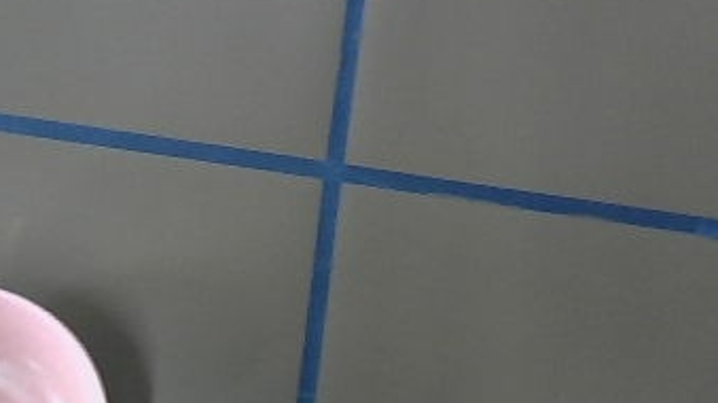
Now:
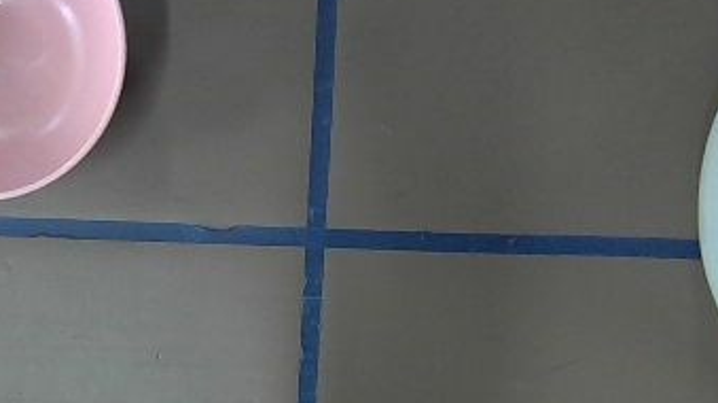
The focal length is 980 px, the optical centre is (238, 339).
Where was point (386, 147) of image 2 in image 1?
out of view
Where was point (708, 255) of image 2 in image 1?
out of view
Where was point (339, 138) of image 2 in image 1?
out of view
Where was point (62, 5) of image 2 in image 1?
[50, 391]
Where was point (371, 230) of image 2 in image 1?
out of view
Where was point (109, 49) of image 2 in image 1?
out of view
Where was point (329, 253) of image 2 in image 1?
out of view
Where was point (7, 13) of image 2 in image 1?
out of view
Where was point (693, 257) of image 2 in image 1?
out of view
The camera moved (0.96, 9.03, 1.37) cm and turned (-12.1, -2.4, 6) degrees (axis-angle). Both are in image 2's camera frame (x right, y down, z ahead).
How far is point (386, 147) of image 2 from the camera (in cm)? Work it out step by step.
Match in image 1: out of view, so can't triangulate
Depth ≈ 49.1 cm
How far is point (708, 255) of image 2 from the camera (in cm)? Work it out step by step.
Match in image 1: out of view, so can't triangulate
Depth ≈ 46.8 cm
